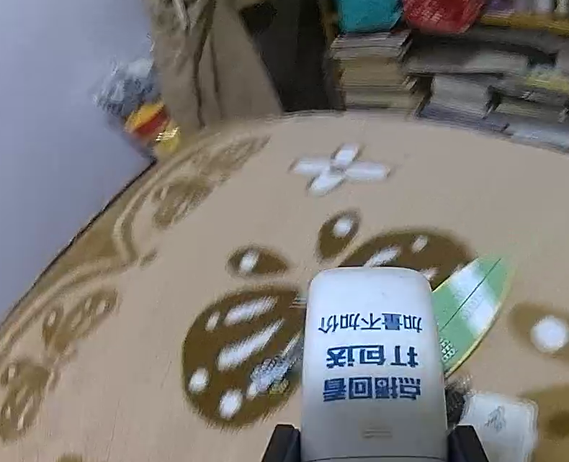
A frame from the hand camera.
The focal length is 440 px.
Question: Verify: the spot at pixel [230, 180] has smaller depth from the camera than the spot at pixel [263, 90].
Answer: Yes

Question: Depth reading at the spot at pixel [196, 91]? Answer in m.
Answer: Maybe 1.217 m.

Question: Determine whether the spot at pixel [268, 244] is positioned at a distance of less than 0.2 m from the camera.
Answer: No

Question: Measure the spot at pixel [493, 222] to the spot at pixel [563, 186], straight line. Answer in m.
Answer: Looks like 0.105 m.

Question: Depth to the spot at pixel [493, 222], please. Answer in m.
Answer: 0.369 m.

